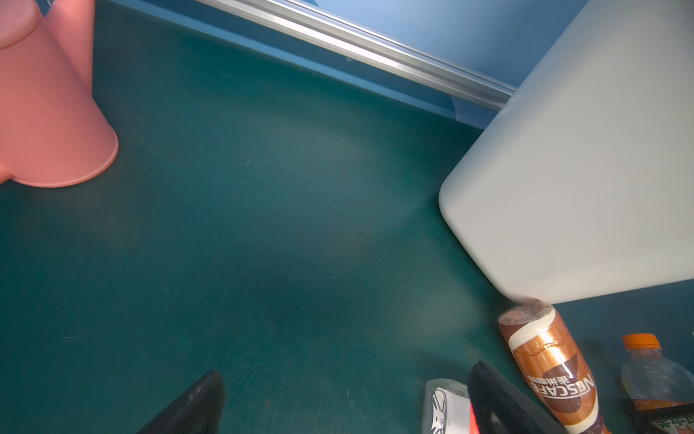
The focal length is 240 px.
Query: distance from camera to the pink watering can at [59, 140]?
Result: about 20.2 cm
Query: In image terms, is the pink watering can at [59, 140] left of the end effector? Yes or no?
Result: yes
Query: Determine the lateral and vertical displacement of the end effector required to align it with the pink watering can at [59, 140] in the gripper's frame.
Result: 23.5 cm to the left, 5.9 cm up
